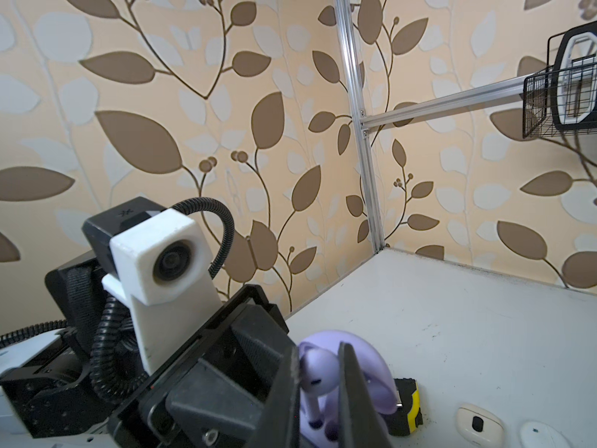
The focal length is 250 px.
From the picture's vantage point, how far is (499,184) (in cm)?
57.1

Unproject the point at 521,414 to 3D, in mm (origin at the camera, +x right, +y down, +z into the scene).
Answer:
(316, 253, 338)

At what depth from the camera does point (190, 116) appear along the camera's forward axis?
1.859 ft

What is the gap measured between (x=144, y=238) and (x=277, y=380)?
80 millimetres

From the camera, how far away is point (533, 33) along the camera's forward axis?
443 mm

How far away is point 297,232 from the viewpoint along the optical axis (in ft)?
2.473

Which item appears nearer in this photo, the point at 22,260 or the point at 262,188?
the point at 22,260

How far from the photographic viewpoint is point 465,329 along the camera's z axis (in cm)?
49.1

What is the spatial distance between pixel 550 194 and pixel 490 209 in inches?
4.76

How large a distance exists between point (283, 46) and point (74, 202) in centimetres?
57.5

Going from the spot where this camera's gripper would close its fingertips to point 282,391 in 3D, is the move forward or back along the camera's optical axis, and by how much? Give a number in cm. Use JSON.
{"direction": "back", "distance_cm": 2.4}

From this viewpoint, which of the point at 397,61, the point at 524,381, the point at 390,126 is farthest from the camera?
the point at 390,126

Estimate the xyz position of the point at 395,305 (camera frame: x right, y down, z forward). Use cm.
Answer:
(24.1, 18.8, 60.7)

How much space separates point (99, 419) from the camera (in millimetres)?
206

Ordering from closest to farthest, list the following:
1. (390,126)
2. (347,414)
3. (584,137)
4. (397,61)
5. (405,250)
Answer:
(347,414)
(584,137)
(397,61)
(390,126)
(405,250)

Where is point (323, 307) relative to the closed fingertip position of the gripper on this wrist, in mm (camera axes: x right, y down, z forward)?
(64, 161, 586)

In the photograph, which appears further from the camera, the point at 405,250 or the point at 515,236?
the point at 405,250

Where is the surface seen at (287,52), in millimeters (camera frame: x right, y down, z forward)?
(-27, -436, 676)

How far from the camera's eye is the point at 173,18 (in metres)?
0.528

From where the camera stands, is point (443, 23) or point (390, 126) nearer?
point (443, 23)

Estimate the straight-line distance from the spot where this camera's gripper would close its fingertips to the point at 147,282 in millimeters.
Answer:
76

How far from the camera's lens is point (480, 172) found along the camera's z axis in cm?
59.6

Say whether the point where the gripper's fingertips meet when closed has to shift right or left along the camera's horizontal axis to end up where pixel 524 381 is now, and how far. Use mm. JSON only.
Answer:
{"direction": "right", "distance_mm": 349}

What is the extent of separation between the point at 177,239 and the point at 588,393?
56.3cm

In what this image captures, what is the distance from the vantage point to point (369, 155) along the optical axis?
0.853 m

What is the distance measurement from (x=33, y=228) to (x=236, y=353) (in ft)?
1.669

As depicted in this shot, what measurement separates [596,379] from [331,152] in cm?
71.0
